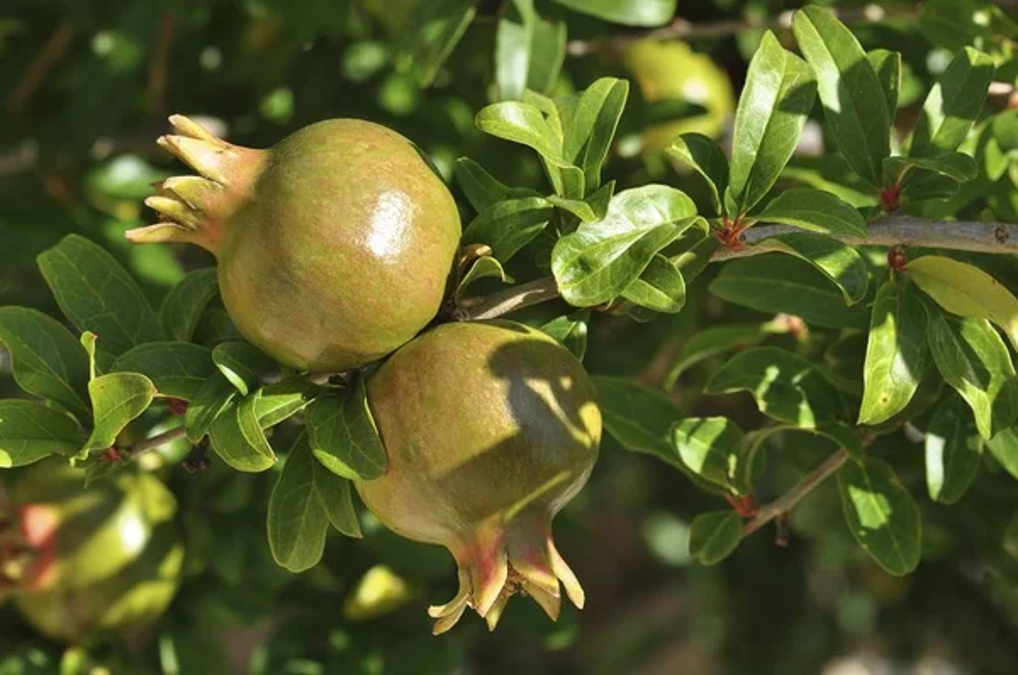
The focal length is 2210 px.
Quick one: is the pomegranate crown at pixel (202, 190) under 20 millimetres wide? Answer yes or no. No
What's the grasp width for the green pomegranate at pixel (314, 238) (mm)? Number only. 66
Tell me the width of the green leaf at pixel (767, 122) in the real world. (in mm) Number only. 20
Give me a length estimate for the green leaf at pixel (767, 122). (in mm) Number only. 48
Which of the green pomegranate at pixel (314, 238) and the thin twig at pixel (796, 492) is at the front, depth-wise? green pomegranate
